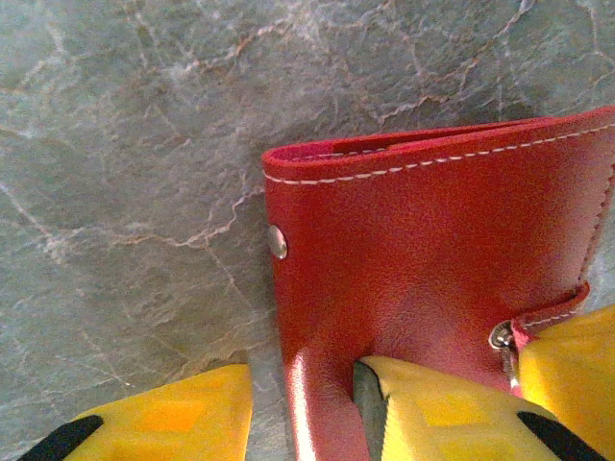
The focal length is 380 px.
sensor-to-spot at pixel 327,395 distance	8.8 cm
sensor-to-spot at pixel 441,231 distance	7.3 cm
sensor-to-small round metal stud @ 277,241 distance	7.0 cm
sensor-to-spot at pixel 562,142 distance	7.2 cm
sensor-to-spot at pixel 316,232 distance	6.6 cm
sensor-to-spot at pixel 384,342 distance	8.4 cm
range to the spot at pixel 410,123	8.0 cm
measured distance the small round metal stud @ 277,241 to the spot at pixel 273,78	3.0 cm
